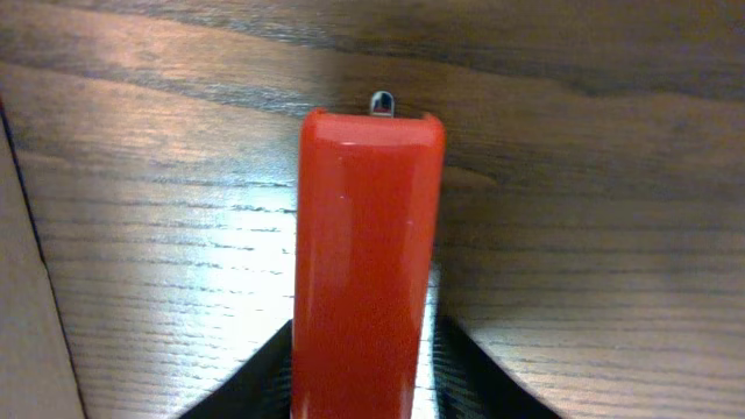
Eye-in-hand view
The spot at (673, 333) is zero centimetres above the tabletop.
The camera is eight centimetres above the tabletop.
